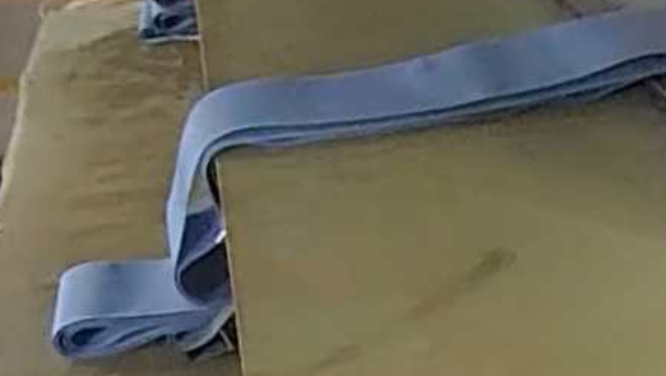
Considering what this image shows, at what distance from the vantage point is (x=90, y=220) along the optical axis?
157.6 centimetres

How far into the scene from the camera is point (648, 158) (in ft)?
3.276

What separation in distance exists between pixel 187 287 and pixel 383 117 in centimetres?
31.9

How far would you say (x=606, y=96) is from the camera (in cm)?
106.7

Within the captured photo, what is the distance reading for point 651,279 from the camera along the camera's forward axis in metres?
0.823

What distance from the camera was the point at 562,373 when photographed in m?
0.694

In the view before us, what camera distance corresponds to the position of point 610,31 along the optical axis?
1070 mm

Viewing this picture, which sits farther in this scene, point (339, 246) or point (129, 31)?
point (129, 31)

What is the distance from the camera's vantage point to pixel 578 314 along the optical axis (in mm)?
772

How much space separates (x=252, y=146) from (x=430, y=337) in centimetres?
38.9

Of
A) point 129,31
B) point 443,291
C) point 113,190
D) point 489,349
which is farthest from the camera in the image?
point 129,31

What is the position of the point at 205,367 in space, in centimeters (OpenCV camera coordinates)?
(-14.2, 20.1, 113.7)

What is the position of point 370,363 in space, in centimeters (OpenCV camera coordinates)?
(2.7, 12.3, 71.1)

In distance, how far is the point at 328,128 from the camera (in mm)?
1063

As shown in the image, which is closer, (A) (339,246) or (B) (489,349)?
(B) (489,349)

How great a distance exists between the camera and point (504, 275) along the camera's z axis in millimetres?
808

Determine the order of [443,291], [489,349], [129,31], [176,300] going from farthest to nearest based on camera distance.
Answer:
[129,31], [176,300], [443,291], [489,349]

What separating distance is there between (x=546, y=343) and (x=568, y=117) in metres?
0.404

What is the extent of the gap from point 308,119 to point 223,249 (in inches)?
7.64

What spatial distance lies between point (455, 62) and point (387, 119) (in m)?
0.091

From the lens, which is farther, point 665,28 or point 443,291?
point 665,28

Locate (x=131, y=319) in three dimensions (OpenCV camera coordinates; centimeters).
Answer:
(-23.2, 15.1, 117.5)

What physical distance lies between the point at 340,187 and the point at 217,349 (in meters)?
0.248
